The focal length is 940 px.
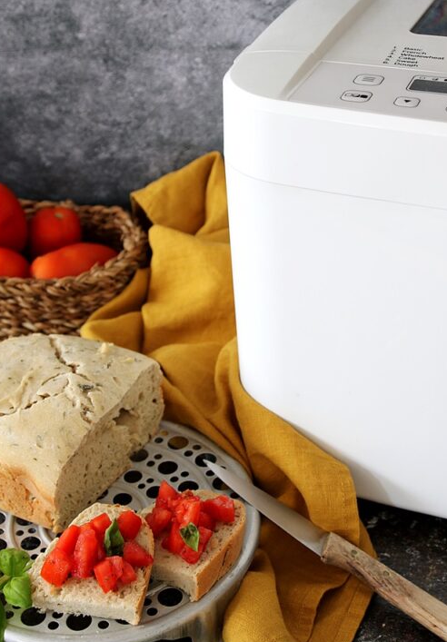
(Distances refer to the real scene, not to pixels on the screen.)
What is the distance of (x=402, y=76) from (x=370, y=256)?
0.51ft

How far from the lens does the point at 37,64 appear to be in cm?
130

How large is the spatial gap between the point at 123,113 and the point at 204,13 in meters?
0.19

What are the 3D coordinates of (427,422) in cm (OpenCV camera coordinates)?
(19, 9, 86)

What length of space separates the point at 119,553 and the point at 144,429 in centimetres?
22

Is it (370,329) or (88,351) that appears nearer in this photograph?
(370,329)

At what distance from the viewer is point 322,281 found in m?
0.83

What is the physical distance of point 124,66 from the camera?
1271 millimetres

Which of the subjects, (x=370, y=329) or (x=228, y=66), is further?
(x=228, y=66)

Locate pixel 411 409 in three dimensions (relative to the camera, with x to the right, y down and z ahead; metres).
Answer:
(0.17, 0.08, 0.86)

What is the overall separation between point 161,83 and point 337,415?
58cm

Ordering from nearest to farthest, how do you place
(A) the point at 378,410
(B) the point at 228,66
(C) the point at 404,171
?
1. (C) the point at 404,171
2. (A) the point at 378,410
3. (B) the point at 228,66

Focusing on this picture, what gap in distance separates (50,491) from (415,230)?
41 centimetres

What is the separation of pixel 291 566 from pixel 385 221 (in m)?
0.36

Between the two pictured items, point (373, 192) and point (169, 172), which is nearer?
point (373, 192)

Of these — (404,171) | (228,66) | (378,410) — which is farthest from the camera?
(228,66)

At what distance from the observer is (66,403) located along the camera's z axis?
93 cm

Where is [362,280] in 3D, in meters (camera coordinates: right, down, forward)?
(0.12, -0.04, 0.81)

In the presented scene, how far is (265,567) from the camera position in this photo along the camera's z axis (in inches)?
35.2

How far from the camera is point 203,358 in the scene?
1.11 meters

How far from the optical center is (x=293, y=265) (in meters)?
0.83

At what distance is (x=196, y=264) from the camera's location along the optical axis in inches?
46.8

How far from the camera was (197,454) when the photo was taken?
1.01 metres
